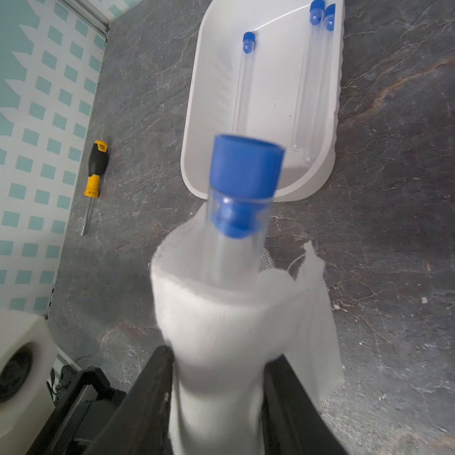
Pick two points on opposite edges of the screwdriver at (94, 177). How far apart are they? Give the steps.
True size: about 18.2 cm
Edges: (84, 233), (101, 140)
Size in the image = sqrt((101 - 84)^2 + (233 - 140)^2) = 95 px
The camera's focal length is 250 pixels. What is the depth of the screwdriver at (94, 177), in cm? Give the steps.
Distance from the camera = focal length * true size / size in the image = 250 * 18.2 / 95 = 47.9 cm
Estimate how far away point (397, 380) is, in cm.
20.1
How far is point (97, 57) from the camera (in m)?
0.698
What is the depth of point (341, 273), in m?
0.238
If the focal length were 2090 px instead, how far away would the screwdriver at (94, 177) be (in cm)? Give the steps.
Distance from the camera = focal length * true size / size in the image = 2090 * 18.2 / 95 = 400.4 cm
